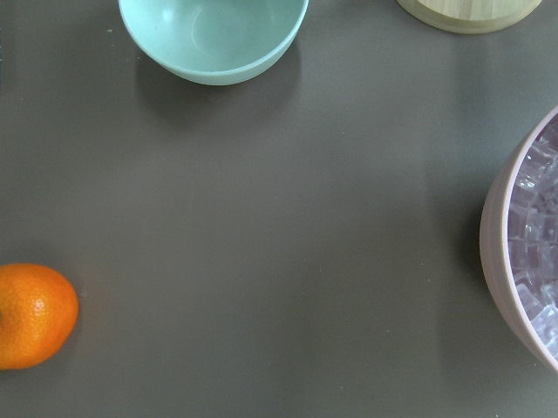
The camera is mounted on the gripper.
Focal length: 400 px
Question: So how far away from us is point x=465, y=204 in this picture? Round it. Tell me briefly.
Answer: Point x=465, y=204 has a depth from the camera of 32 centimeters.

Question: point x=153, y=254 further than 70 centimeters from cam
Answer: no

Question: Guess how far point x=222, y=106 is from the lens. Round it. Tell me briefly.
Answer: Relative to the camera, point x=222, y=106 sits at a depth of 33 centimeters.

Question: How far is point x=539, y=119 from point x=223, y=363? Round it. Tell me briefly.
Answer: The straight-line distance between point x=539, y=119 and point x=223, y=363 is 32 centimeters.

